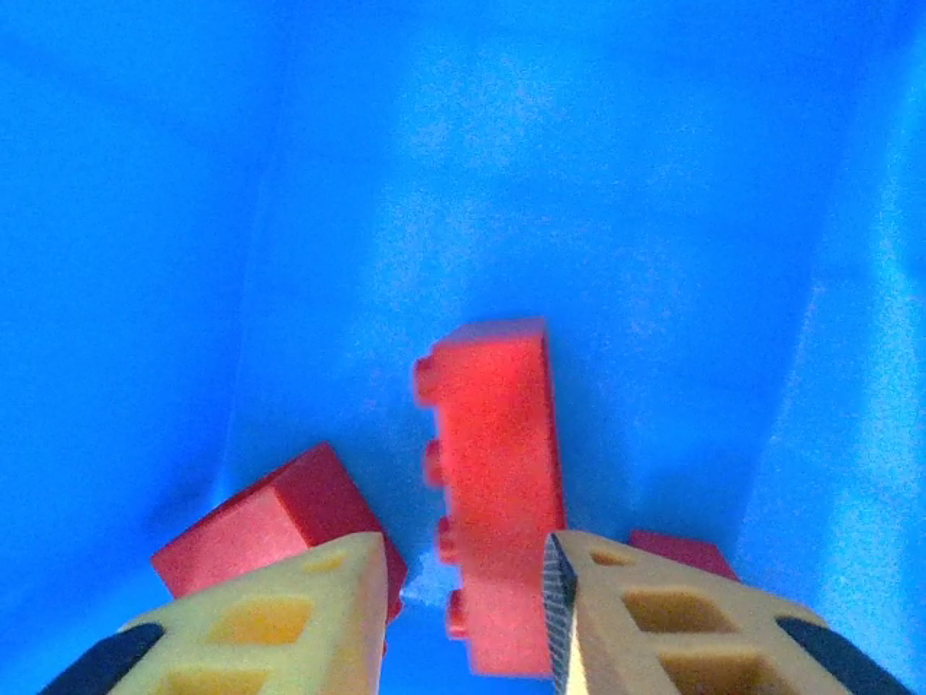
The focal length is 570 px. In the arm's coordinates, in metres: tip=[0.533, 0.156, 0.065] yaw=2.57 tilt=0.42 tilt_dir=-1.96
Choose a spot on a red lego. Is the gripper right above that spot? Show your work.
Red lego: pixel (483, 380)
Where the gripper would land: (470, 534)
Error right in the image ≈ 0.003 m
Error up in the image ≈ 0.029 m
Image right, in the arm's axes = (cos(yaw), sin(yaw)) = (cos(2.57), sin(2.57)) = (-0.841, 0.541)
Image up, in the arm's axes = (-sin(yaw), cos(yaw)) = (-0.541, -0.841)
Move = error right × image right + error up × image up = 0.003 × (-0.841, 0.541) + 0.029 × (-0.541, -0.841) = (-0.018, -0.023) m
New position = tip + move = (0.533, 0.156) + (-0.018, -0.023) = (0.515, 0.133) m
Distance to move = √((-0.018)² + (-0.023)²) = 0.029 m
Lined up (within 0.02 m)? 0.029 ≥ 0.02, so no
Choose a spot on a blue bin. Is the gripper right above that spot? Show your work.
Blue bin: pixel (262, 196)
Where the gripper would land: (470, 534)
Error right in the image ≈ -0.052 m
Error up in the image ≈ 0.071 m
Image right, in the arm's axes = (cos(yaw), sin(yaw)) = (cos(2.57), sin(2.57)) = (-0.841, 0.541)
Image up, in the arm's axes = (-sin(yaw), cos(yaw)) = (-0.541, -0.841)
Move = error right × image right + error up × image up = -0.052 × (-0.841, 0.541) + 0.071 × (-0.541, -0.841) = (0.005, -0.088) m
New position = tip + move = (0.533, 0.156) + (0.005, -0.088) = (0.538, 0.068) m
Distance to move = √(0.005² + (-0.088)²) = 0.088 m
Lined up (within 0.02 m)? 0.088 ≥ 0.02, so no
